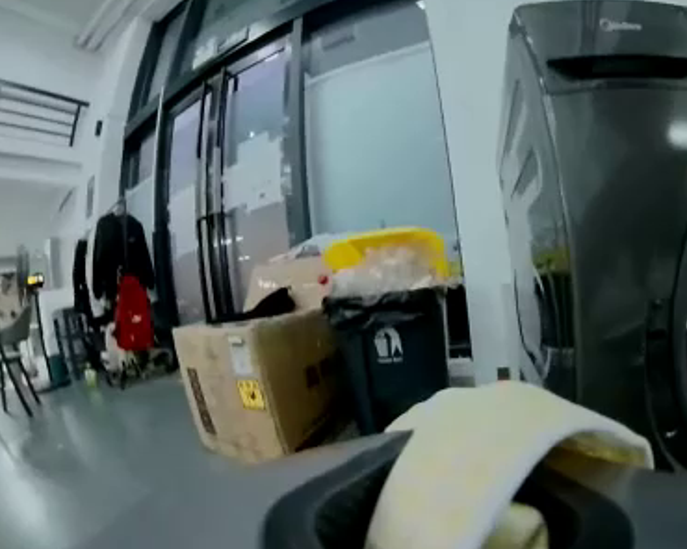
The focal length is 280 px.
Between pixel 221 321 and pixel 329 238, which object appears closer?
pixel 221 321

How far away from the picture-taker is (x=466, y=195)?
1.009 m

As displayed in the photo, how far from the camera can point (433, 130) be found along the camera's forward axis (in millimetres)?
1401

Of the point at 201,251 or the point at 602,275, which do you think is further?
the point at 201,251

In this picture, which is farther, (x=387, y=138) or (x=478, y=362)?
(x=387, y=138)

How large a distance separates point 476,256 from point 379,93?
48.10 inches

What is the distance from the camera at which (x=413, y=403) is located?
0.827 m

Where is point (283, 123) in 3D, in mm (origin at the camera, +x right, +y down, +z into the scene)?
(-444, -1004, 1852)

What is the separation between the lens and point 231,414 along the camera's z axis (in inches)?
34.13

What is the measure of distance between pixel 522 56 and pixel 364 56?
72.48 inches

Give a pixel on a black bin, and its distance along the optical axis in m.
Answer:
(394, 353), 0.820 m

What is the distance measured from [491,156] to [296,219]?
117.9 centimetres

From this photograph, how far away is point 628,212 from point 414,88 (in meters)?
1.665

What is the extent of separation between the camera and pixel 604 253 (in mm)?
167

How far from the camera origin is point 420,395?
81.3cm

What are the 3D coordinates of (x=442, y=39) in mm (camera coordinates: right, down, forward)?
(368, -1102, 1041)

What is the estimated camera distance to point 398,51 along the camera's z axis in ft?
4.945

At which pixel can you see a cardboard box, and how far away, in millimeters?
(255,384), 782 millimeters

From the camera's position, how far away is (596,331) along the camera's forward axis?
0.170m

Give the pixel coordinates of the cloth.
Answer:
(478, 516)
